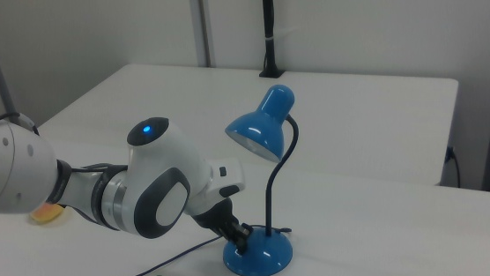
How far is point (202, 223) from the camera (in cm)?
92.6
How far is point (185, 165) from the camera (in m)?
0.814
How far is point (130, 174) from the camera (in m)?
0.783
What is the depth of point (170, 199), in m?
0.782
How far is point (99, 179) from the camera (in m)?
0.826
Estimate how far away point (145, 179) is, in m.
0.774
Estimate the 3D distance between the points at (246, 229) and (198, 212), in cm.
10.7
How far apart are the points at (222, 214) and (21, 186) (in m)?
0.402
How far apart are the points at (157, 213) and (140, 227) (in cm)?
3.1
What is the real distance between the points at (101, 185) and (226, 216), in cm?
22.8
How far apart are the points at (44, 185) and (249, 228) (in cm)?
42.7
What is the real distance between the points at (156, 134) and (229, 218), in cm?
23.2
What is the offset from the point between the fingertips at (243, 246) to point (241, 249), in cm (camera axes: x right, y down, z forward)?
-0.4, 0.5, -1.2
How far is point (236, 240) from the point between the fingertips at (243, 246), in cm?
5.0
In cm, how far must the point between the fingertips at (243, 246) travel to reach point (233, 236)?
6.7
